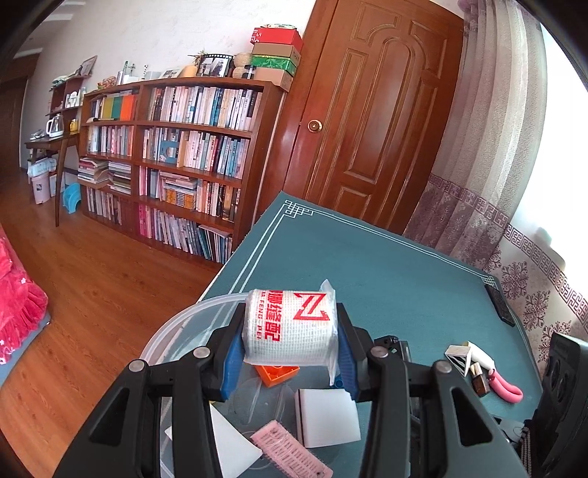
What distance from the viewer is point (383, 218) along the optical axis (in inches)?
46.45

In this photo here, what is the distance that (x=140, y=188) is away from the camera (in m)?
1.20

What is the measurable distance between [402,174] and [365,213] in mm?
304

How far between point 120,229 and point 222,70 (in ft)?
4.29

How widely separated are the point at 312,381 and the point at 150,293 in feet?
3.71

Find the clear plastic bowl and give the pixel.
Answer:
(176, 324)

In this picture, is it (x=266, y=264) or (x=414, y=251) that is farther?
(x=414, y=251)

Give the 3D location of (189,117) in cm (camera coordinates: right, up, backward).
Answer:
(-53.3, 71.6, -96.1)

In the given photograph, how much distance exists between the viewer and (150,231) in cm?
133.6

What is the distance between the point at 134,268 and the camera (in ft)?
3.69

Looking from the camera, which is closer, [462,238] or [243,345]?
[243,345]

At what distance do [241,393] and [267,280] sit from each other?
0.17 m

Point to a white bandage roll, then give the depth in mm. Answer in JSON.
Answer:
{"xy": [290, 329], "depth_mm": 90}

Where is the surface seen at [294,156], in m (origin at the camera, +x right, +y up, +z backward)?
(0.022, 0.501, -1.115)

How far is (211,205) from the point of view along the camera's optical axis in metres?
1.19

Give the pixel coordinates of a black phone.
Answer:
(500,305)

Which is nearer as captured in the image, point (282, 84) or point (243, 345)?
point (243, 345)

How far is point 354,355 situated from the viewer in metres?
0.08

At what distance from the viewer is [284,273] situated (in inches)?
13.04

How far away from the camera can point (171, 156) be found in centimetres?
107.3
